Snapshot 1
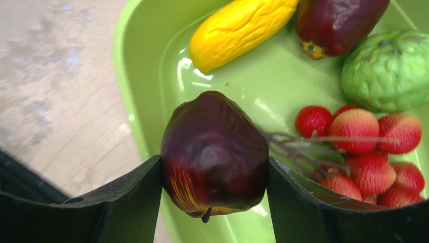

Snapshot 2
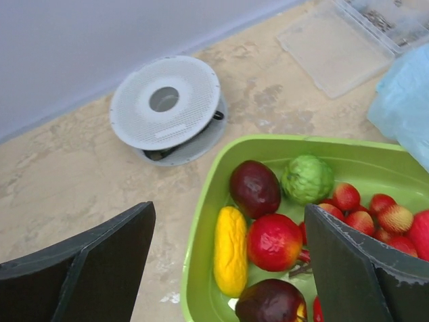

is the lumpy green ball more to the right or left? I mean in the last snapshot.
right
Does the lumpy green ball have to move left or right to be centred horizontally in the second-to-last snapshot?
left
